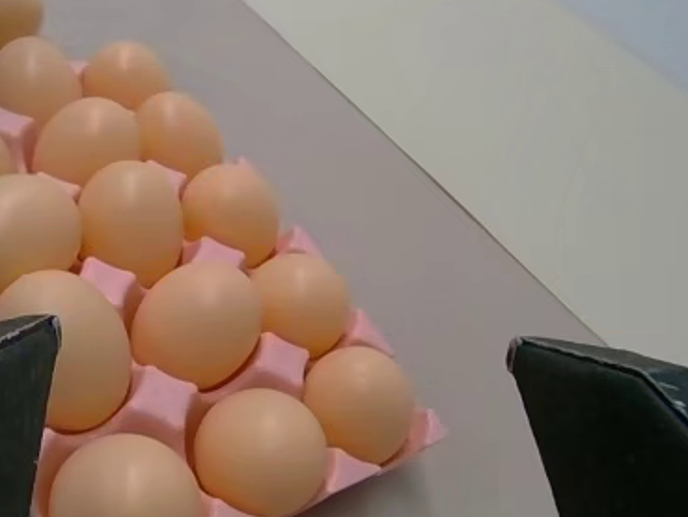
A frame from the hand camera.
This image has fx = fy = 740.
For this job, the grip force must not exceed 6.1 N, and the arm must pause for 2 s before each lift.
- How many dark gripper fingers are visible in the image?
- Two gripper fingers.
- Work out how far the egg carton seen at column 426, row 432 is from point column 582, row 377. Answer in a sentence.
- It comes to 7.3 in.
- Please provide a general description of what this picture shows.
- The picture shows light brown eggs arranged in a pink tray on a pale grey surface, with dark gripper fingers visible at the lower edges of the view.
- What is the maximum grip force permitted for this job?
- The maximum permitted grip force is 6.1 N.
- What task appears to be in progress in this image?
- The gripper appears to be engaged in handling eggs at a tray.
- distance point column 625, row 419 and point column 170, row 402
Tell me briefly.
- Around 6.5 in.
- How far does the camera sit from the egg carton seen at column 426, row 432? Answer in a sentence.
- It's about 10.5 in away.
